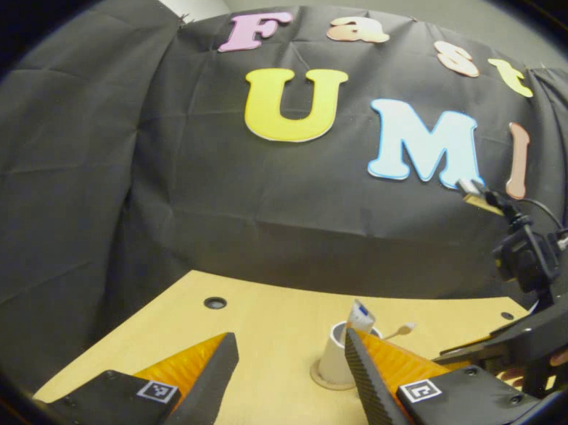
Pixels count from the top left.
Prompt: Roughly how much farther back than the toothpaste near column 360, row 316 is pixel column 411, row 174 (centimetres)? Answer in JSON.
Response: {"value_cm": 37.6}

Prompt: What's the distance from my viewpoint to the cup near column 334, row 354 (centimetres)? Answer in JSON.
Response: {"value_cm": 29.7}

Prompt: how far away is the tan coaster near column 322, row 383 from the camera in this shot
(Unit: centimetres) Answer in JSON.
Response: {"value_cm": 29.6}

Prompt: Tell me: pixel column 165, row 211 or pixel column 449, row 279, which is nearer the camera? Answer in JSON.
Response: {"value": "pixel column 449, row 279"}

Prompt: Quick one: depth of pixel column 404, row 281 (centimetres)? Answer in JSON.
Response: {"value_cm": 65.6}

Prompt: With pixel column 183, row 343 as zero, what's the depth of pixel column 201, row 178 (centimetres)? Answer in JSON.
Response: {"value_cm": 40.2}

